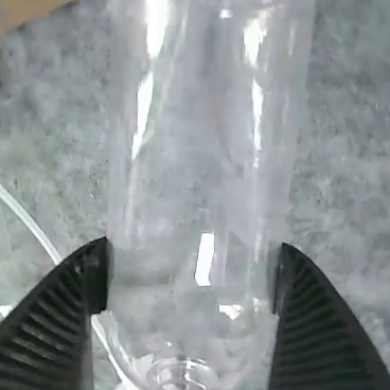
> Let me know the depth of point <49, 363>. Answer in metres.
0.090 m
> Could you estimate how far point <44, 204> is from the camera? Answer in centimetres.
19.3 cm
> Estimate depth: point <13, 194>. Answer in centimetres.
19.4 cm
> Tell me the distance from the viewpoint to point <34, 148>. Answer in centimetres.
18.7 cm
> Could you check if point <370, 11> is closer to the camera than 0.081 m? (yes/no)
no
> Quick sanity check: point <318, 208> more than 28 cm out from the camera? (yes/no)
no
